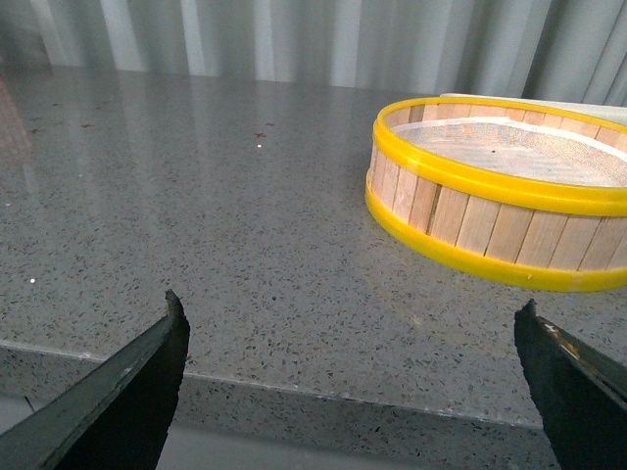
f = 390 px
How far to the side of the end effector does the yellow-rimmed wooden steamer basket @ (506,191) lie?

right: 97 mm

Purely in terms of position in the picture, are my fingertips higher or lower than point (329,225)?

lower

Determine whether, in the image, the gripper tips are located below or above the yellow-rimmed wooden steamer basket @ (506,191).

below

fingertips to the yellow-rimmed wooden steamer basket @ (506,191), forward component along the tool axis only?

~120 mm

